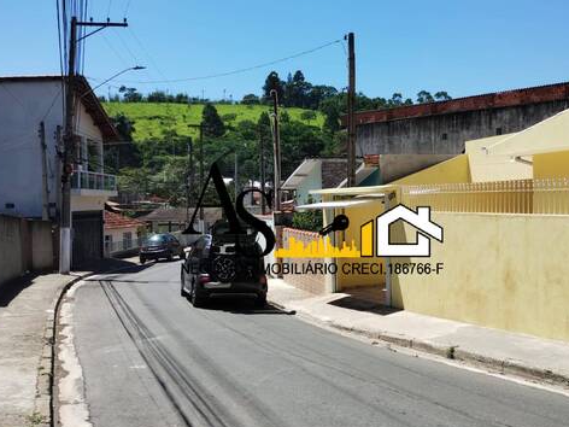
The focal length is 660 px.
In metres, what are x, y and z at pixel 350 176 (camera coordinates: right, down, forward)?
(1.80, -1.01, 18.14)

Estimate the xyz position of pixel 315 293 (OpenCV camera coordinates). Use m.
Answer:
(0.89, 2.32, 19.19)

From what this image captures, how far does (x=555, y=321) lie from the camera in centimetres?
1035

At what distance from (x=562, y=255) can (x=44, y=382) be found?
7.71 meters

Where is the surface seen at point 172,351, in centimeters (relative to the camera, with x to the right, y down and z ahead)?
(-181, 225, 1090)

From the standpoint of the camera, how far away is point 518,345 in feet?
33.5

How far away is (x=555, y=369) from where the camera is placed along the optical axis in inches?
338

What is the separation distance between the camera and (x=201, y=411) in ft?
23.8

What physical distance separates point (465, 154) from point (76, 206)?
23751 millimetres

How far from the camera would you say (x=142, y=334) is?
12777 millimetres

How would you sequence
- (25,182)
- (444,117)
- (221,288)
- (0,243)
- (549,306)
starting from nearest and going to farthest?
(549,306) → (221,288) → (0,243) → (444,117) → (25,182)

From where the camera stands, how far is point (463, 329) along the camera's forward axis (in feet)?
39.0

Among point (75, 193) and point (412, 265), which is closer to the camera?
point (412, 265)

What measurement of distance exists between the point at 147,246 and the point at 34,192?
7456 mm

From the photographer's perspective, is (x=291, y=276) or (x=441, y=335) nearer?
(x=441, y=335)

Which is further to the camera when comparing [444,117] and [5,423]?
[444,117]

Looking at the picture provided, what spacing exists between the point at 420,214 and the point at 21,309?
954cm

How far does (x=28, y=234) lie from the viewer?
26080 mm

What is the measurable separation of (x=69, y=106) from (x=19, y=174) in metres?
10.3

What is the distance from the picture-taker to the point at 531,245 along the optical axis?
35.6 feet

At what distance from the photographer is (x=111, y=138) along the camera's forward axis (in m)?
46.1

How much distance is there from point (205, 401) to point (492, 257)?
634 cm

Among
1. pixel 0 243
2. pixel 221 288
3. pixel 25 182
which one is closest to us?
pixel 221 288
